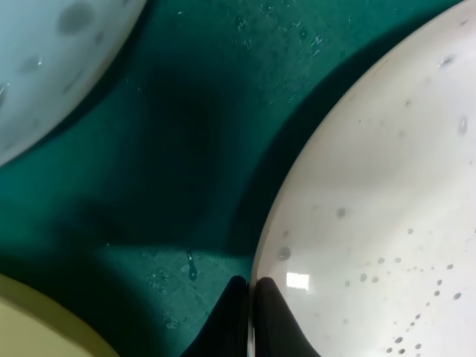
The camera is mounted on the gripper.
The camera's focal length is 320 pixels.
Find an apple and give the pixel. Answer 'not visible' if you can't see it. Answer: not visible
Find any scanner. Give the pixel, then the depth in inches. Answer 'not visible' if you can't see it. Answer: not visible
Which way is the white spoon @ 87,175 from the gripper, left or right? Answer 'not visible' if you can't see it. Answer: not visible
